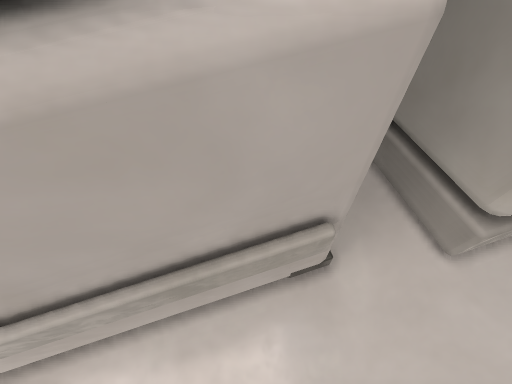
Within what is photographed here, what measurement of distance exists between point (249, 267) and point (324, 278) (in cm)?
44.7

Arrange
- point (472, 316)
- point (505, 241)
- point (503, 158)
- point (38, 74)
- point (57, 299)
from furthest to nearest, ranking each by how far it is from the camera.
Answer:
point (505, 241)
point (472, 316)
point (503, 158)
point (57, 299)
point (38, 74)

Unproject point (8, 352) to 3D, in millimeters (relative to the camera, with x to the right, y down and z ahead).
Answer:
(-458, 297, 431)

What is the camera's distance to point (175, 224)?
324 mm

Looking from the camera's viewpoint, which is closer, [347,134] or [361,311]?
[347,134]

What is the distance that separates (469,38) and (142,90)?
2.480 ft

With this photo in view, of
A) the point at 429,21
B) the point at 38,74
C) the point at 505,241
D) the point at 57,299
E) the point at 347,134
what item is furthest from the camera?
the point at 505,241

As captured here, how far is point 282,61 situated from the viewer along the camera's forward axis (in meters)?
0.183

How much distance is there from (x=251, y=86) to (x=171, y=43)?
0.065m

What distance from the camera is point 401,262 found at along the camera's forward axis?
790mm

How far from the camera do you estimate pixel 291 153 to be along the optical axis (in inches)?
10.82

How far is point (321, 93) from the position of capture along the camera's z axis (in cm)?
21.9

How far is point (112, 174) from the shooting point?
0.734 feet

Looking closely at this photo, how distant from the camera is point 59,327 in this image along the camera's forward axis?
1.323ft

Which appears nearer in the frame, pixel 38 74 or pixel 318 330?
pixel 38 74

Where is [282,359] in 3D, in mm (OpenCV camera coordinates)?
(77, 485, 675)

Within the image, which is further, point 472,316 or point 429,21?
point 472,316

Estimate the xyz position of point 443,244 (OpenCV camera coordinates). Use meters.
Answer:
(0.626, 0.175, 0.778)

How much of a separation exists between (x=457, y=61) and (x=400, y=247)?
573 millimetres

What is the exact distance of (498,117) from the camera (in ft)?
1.772

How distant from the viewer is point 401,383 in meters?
0.622

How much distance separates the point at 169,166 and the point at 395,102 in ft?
0.839

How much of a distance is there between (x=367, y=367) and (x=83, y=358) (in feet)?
2.789
